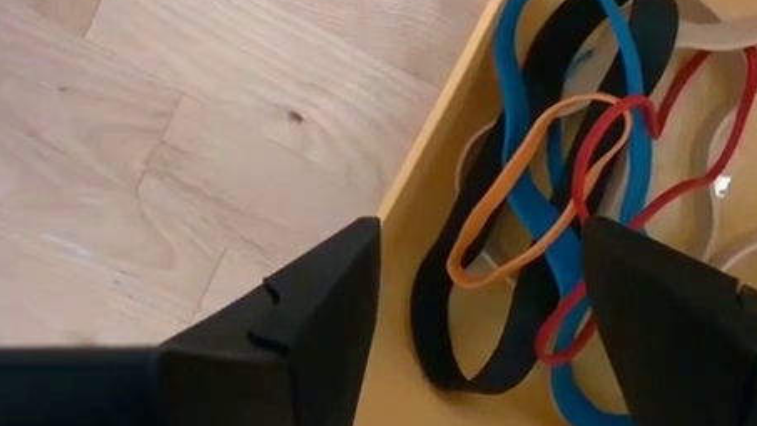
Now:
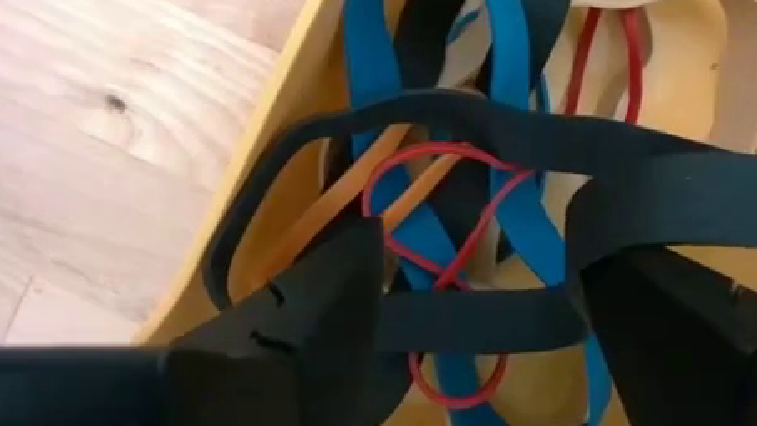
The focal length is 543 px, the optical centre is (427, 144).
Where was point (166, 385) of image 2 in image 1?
on the gripper
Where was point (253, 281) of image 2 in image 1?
[398, 264]
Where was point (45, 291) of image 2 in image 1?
[234, 260]
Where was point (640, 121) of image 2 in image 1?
[738, 150]
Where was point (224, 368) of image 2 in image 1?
on the gripper
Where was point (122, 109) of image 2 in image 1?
[300, 122]
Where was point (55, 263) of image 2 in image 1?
[244, 238]
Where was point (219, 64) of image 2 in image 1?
[376, 89]
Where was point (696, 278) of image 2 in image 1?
on the gripper
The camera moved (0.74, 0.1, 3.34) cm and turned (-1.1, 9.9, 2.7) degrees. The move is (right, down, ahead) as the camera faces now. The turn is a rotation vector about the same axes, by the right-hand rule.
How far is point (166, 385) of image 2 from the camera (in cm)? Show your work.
Same point in image 1: it moves with the camera, so can't triangulate
Depth ≈ 3.5 cm
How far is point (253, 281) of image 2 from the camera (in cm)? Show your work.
Same point in image 1: (398, 264)
Lens distortion: small
With the camera's turn undone = (398, 264) rotated by (1.1, -9.9, -2.7) degrees = (308, 259)
Disparity in x = 308 − 253 = 55 px
Pixels from centre = 308 − 427 = -119 px
Depth = (focal length × move right − pixels from centre × move ahead) / disparity = (543 × 0.74 − (-119) × 3.34) / 55 = (401.82 − (-397.46)) / 55 = 799.28 / 55 = 14.5 cm
